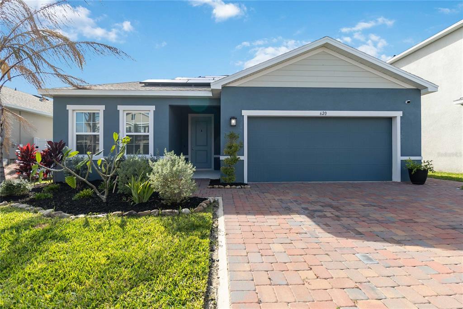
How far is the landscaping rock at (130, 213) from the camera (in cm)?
426.6
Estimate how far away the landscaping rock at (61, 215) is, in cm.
420.7
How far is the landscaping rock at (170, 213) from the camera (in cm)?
429.3
